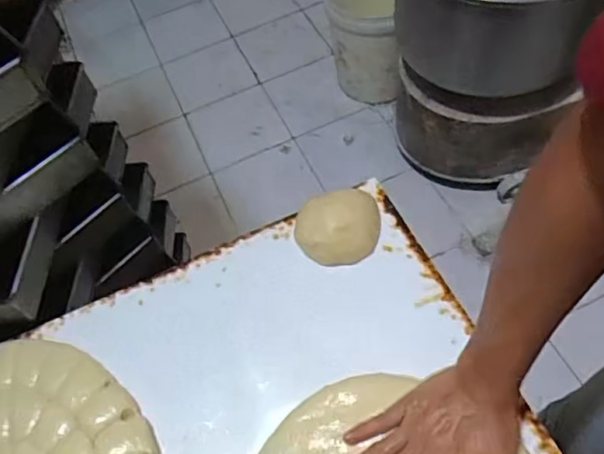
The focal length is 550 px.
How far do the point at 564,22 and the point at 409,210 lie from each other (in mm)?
706

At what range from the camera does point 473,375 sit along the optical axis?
19.53 inches

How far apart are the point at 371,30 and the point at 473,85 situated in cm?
40.8

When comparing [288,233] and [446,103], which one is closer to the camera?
[288,233]

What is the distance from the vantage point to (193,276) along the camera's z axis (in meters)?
0.699

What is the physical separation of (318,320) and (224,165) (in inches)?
50.35

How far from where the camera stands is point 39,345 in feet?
2.148

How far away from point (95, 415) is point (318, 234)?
0.323 meters

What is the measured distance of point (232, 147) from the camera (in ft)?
6.061

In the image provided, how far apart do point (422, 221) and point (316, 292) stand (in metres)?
1.131

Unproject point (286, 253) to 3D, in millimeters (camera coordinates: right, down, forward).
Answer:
(-19, 34, 700)

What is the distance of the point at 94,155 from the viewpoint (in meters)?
0.697

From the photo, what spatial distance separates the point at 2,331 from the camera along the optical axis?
0.703 m

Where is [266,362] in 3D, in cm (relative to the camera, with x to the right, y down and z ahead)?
(-4.1, 15.8, 64.2)

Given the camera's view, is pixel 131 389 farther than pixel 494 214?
No

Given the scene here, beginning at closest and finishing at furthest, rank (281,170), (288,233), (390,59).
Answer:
1. (288,233)
2. (390,59)
3. (281,170)

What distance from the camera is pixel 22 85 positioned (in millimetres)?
595

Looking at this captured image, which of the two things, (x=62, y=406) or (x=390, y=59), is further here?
(x=390, y=59)

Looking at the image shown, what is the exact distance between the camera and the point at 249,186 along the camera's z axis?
1892mm

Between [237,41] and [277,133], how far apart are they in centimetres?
49.3

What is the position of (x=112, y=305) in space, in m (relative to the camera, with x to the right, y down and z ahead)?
(-0.237, 0.099, 0.692)

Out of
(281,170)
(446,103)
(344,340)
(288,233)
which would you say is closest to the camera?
(344,340)

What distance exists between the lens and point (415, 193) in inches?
66.48
